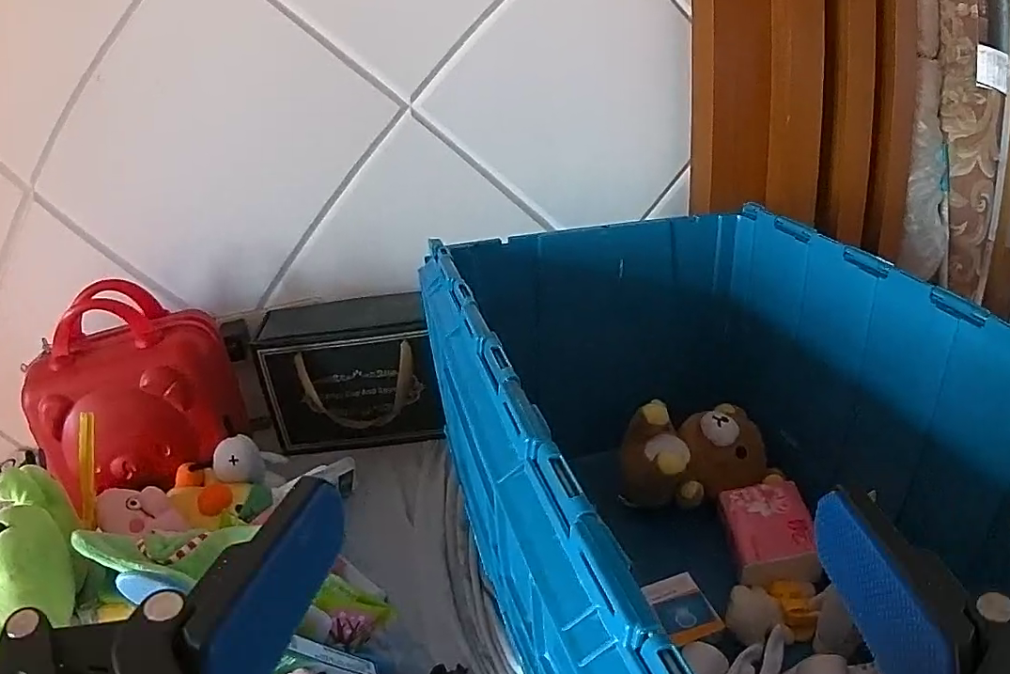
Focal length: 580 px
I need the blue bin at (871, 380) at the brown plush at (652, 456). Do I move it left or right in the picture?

Left.

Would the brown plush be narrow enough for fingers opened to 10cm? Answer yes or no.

Yes.

